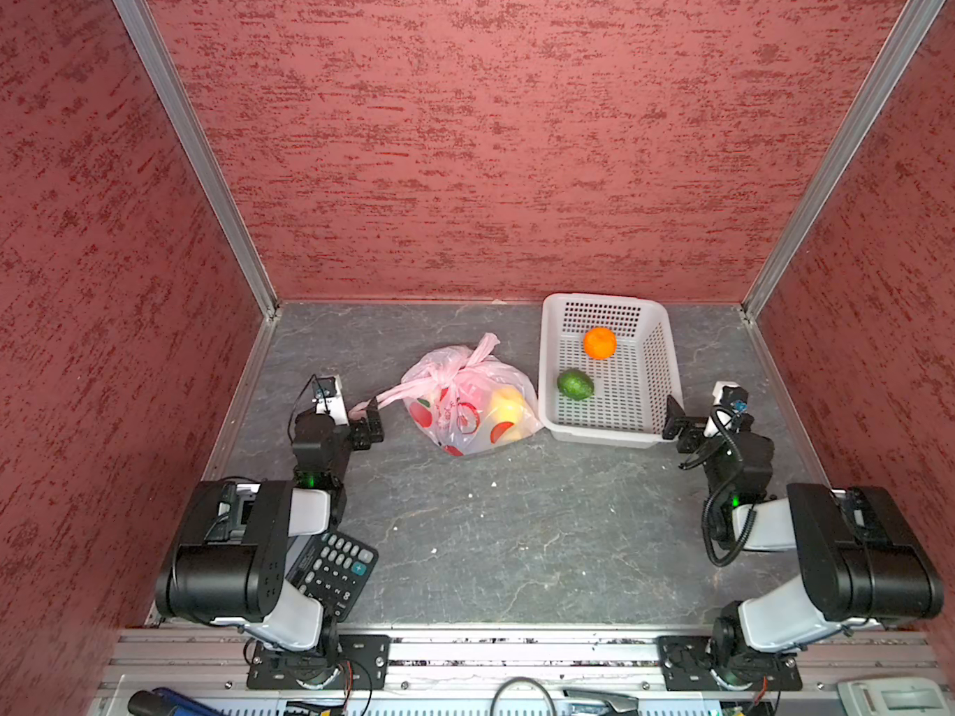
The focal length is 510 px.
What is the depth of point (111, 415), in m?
0.75
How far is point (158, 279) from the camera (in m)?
0.86
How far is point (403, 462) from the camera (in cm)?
97.2
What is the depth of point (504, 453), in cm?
98.5
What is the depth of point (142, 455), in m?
0.82
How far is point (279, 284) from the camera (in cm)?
124.2
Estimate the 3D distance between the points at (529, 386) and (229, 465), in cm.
60.0
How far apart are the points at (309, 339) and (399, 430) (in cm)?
33.6
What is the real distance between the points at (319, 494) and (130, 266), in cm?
48.4
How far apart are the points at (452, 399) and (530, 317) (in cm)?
35.6
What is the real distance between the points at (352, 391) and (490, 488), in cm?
36.4
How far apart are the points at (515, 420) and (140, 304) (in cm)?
65.5
